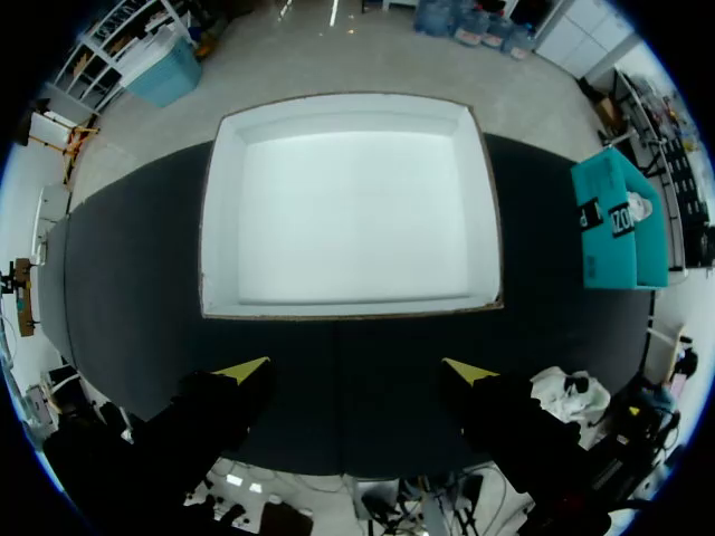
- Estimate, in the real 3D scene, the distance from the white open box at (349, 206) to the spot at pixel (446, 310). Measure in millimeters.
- 209 millimeters
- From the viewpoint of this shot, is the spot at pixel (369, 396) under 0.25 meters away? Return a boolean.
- false
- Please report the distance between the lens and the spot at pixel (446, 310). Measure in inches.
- 9.7 inches
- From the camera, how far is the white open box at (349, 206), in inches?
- 13.7 inches
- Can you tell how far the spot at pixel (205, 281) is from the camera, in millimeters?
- 250 millimeters
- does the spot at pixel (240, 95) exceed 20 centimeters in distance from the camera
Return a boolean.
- true
